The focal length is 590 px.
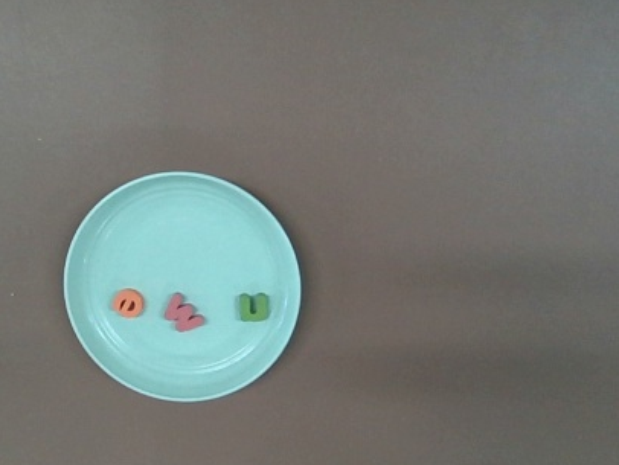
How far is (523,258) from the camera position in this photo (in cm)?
52.5

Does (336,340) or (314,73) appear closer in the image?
(314,73)

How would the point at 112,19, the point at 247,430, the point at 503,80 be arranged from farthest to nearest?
1. the point at 247,430
2. the point at 503,80
3. the point at 112,19

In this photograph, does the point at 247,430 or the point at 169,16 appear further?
the point at 247,430

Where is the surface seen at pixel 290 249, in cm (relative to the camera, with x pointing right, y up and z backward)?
(-1.6, -1.4, -48.8)

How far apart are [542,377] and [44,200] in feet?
1.53

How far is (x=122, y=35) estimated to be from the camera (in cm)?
47.2

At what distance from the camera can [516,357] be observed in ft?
1.77

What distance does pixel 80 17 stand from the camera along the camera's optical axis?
468mm

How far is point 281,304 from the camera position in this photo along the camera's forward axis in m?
0.51

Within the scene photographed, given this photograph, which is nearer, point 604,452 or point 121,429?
point 121,429

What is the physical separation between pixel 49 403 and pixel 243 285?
0.22 meters

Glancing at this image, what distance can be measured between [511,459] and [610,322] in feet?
0.50

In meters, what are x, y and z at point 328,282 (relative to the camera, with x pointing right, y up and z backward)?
(0.016, -0.044, -0.517)

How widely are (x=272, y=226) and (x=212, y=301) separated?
3.41 inches

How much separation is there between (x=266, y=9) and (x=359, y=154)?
136 millimetres

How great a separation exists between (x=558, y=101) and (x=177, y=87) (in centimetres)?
30.7

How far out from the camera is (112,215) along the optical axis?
0.48 m

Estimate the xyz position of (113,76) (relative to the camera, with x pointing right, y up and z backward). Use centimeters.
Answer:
(-15.9, 12.6, -47.6)

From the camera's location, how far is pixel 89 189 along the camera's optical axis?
0.49 meters

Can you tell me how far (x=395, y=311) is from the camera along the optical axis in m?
0.53

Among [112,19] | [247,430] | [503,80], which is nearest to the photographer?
[112,19]

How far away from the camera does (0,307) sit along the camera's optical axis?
500 millimetres
